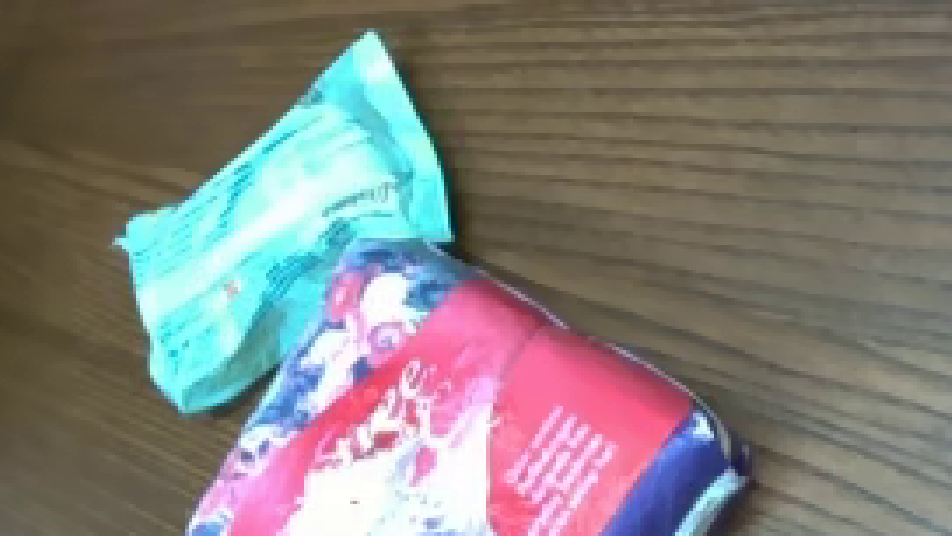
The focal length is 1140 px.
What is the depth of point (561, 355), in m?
0.287
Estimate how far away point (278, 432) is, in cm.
31.9
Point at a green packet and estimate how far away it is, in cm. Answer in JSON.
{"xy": [337, 176], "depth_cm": 35.8}
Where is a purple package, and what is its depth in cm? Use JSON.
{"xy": [477, 485], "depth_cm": 28.4}
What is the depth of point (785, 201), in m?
0.319
